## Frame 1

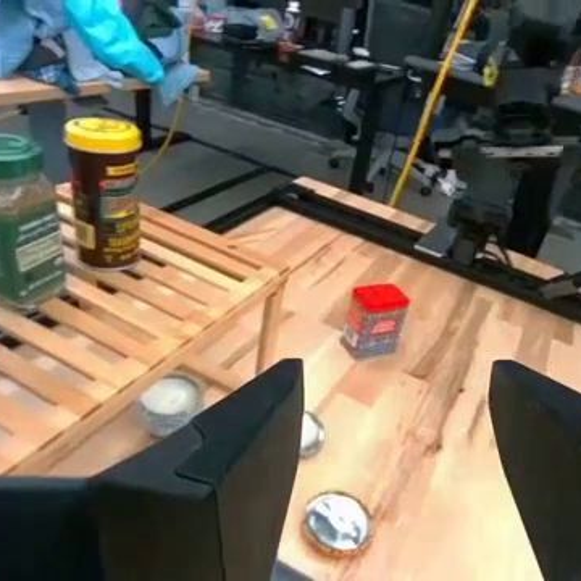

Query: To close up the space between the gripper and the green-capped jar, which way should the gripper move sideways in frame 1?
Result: left
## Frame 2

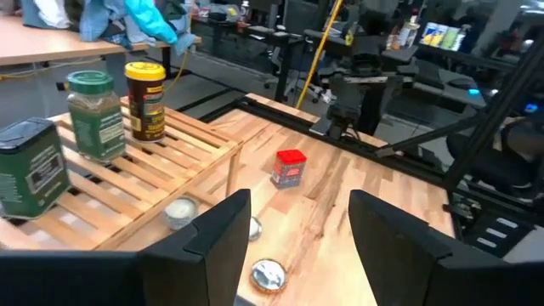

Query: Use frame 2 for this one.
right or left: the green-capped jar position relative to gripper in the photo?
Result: left
